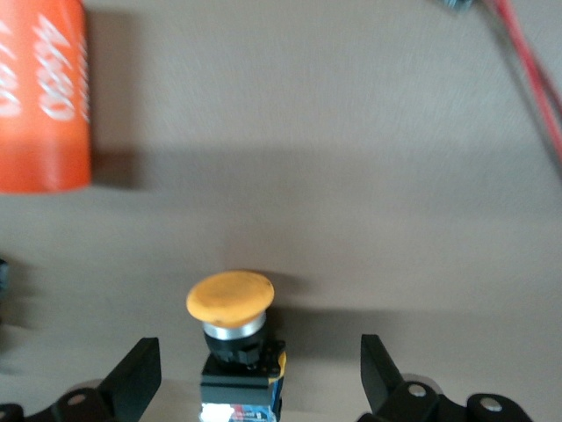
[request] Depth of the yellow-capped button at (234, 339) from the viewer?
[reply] Around 14.9 centimeters.
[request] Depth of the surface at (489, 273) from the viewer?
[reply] Around 15.6 centimeters.
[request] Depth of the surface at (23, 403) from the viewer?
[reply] Around 20.9 centimeters.
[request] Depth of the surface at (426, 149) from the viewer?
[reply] Around 14.7 centimeters.
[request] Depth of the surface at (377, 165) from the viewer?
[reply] Around 15.1 centimeters.
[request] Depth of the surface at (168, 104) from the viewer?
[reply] Around 15.6 centimeters.
